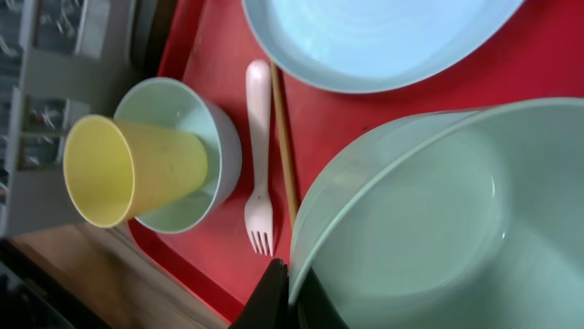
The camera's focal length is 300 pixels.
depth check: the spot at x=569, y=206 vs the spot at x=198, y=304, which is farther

spot at x=198, y=304

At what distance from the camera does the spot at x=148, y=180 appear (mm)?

191

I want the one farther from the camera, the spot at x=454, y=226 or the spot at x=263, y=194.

spot at x=263, y=194

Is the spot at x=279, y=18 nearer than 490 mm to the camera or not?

Yep.

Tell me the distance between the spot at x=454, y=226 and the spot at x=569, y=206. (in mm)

38

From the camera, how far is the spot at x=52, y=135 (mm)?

238

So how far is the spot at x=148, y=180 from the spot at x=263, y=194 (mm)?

87

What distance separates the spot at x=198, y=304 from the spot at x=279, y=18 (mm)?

270

